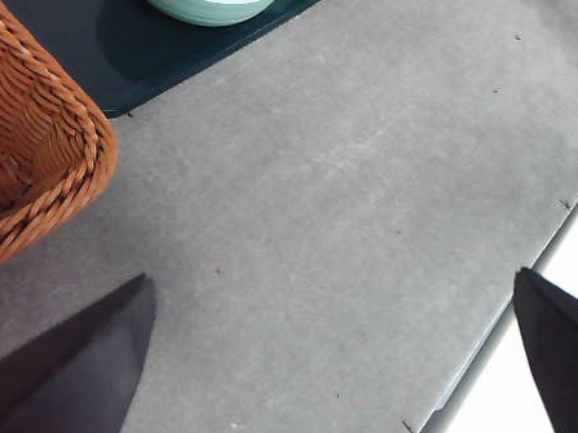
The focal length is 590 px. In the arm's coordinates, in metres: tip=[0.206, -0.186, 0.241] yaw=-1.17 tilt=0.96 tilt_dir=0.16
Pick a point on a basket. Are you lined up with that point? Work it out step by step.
Basket: at (38, 138)
Going straight down, the gripper lands at: (204, 425)
Error right in the image ~ -0.103 m
Error up in the image ~ 0.123 m
Image right, in the arm's axes = (cos(yaw), sin(yaw)) = (cos(-1.17), sin(-1.17)) = (0.390, -0.921)
Image up, in the arm's axes = (-sin(yaw), cos(yaw)) = (0.921, 0.390)
Move = error right * image right + error up * image up = -0.103 * (0.390, -0.921) + 0.123 * (0.921, 0.390) = (0.073, 0.143) m
New position = tip + move = (0.206, -0.186) + (0.073, 0.143) = (0.279, -0.043) m
Length of the move = sqrt(0.073**2 + 0.143**2) = 0.161 m
Lined up (within 0.02 m)? 0.161 >= 0.02, so no
